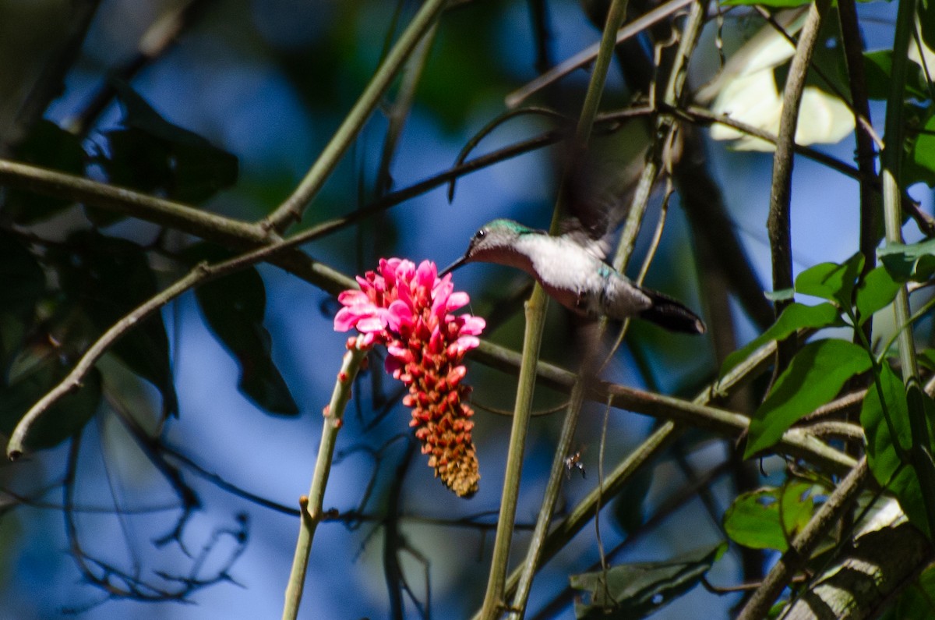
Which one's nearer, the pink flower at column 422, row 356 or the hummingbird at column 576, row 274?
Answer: pink flower
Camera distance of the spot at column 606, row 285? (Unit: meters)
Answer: 0.521
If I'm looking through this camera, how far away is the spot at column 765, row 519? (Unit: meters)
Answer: 0.530
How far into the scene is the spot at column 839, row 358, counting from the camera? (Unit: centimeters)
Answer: 44.7
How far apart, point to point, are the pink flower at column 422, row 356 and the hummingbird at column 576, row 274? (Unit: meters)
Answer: 0.111
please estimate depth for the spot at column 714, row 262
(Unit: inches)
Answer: 29.0
